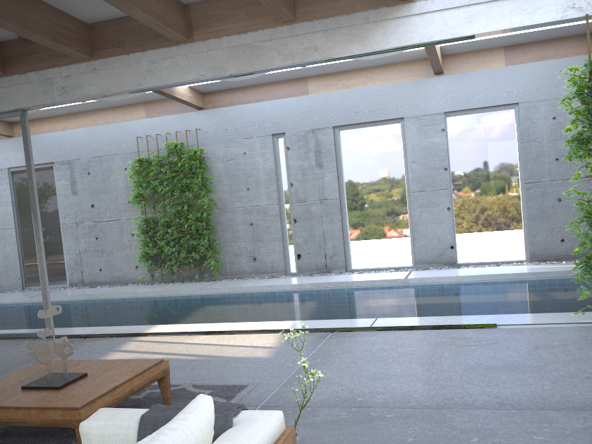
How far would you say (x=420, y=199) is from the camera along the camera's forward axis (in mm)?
10217

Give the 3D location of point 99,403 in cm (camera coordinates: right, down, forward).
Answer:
(-118, 109, 372)

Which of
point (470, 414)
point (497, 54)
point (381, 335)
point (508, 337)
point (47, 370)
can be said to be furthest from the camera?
point (497, 54)

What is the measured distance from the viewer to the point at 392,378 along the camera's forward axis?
15.4 ft

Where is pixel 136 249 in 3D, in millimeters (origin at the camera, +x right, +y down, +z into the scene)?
(-3021, 522, 11820)

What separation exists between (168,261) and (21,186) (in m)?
4.16

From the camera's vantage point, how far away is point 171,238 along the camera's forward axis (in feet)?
37.2

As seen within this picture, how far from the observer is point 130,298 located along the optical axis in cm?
1051

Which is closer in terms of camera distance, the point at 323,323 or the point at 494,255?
the point at 323,323

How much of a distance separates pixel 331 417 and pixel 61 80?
5.08 m

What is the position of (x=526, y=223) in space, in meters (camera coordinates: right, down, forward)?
(3.60, 0.02, 9.80)

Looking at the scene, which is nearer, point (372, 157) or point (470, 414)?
point (470, 414)

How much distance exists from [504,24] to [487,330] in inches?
110

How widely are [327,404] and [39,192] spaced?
9935mm

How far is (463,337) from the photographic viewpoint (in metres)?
5.69

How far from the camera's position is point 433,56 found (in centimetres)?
905

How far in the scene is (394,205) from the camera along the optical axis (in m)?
10.4

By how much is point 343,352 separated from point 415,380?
107cm

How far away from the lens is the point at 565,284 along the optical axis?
8.10m

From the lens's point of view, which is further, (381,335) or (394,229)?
(394,229)

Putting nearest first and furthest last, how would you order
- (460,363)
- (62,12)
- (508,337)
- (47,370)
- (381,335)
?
1. (47,370)
2. (460,363)
3. (508,337)
4. (381,335)
5. (62,12)

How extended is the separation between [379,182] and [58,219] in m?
6.43

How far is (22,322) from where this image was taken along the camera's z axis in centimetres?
765
